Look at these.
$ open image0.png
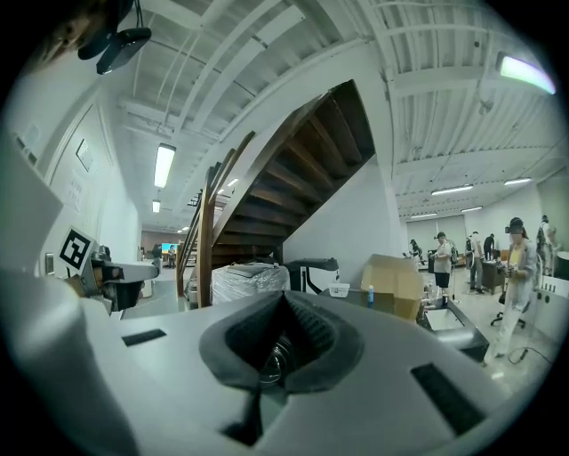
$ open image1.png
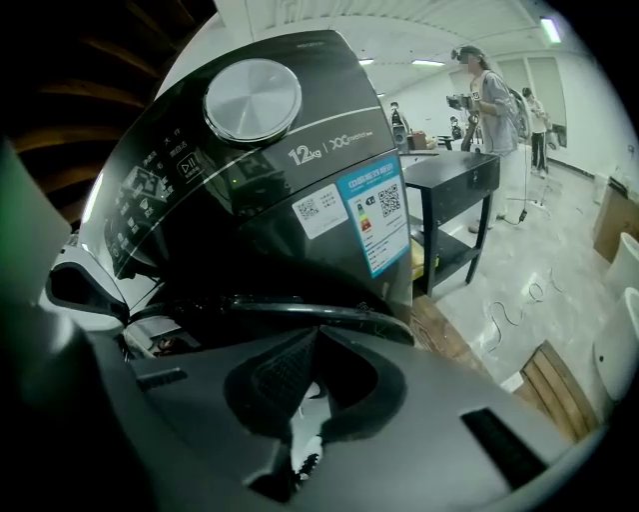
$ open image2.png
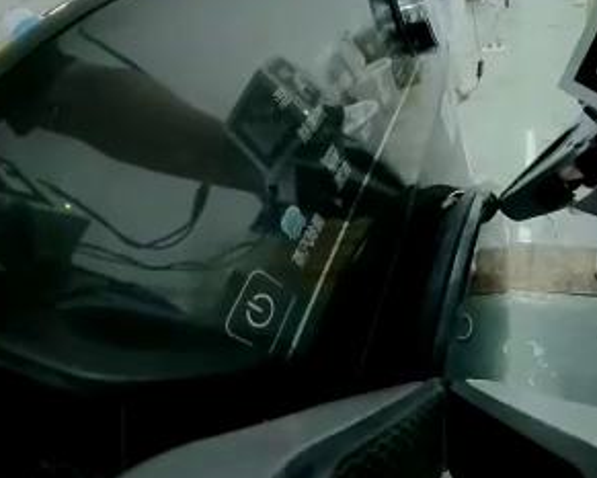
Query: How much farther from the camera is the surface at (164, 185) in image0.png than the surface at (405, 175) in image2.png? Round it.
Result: 1.5 m
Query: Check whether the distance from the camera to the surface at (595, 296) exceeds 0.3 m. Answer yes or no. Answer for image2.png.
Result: yes
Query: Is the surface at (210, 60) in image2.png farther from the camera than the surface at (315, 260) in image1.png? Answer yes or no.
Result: no
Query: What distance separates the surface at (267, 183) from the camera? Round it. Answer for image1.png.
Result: approximately 0.1 m
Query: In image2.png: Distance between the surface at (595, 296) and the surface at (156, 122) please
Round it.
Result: approximately 0.9 m
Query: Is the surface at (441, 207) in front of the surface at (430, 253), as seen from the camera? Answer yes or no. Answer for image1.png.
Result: yes
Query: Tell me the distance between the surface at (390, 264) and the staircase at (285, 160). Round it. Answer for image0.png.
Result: approximately 1.5 m
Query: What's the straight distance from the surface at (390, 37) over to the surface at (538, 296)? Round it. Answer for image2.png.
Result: approximately 0.8 m
